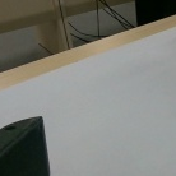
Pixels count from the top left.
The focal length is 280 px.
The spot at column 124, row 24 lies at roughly 1.86m from the camera.
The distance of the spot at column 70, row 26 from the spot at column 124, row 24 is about 0.51m.
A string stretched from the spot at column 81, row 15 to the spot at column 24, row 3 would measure 0.58m.
